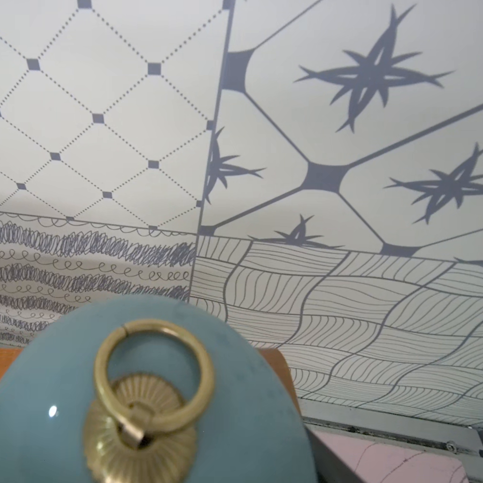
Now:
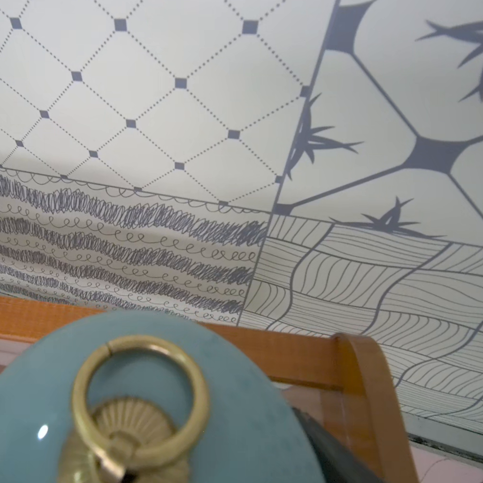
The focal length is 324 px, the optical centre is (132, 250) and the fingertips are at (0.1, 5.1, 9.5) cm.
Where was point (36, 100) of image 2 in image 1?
out of view
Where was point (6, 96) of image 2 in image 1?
out of view
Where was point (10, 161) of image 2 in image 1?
out of view
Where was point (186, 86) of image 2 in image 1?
[104, 121]
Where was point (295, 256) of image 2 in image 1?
[224, 272]
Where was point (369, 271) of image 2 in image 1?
[289, 280]
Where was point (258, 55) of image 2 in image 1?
[165, 93]
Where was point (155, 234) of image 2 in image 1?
[93, 261]
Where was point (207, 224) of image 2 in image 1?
[140, 248]
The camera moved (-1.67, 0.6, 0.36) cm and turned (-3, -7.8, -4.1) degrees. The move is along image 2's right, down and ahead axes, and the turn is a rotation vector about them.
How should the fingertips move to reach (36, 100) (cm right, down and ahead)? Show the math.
In image 1: out of view, so can't triangulate
Depth by eye ≈ 23.2 cm
Right of the camera ≈ -6.9 cm
Down from the camera ≈ -10.0 cm
Offset = (right, down, depth) - fingertips = (-6.9, -10.0, 23.2) - (0.1, 5.1, 9.5) = (-7.0, -15.1, 13.7) cm
If I closed now, would that point be between the fingertips? no
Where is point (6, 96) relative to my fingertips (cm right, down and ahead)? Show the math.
In image 1: out of view, so can't triangulate
Depth by eye ≈ 23.8 cm
Right of the camera ≈ -9.3 cm
Down from the camera ≈ -10.5 cm
Offset = (right, down, depth) - fingertips = (-9.3, -10.5, 23.8) - (0.1, 5.1, 9.5) = (-9.4, -15.6, 14.3) cm
If I closed now, would that point be between the fingertips? no
